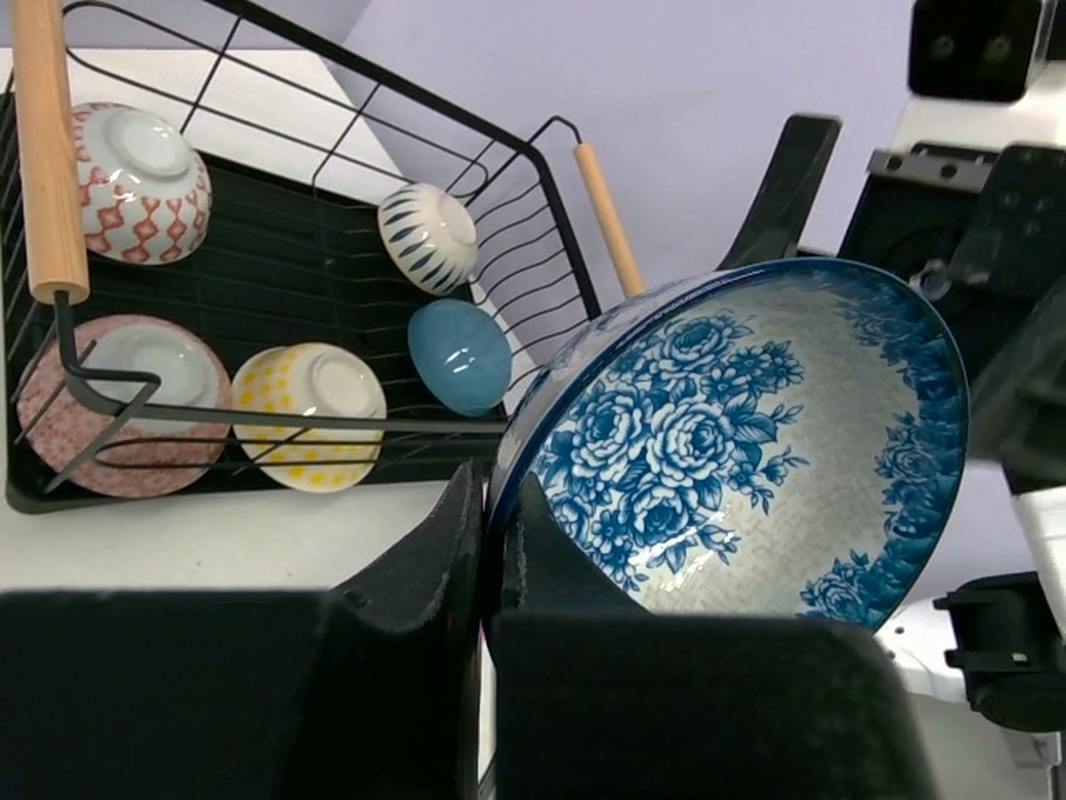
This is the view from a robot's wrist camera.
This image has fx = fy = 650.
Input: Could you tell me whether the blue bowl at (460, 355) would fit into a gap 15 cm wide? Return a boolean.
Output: true
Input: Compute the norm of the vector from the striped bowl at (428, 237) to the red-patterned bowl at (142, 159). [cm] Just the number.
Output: 24.4
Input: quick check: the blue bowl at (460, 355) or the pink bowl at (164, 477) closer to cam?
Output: pink bowl
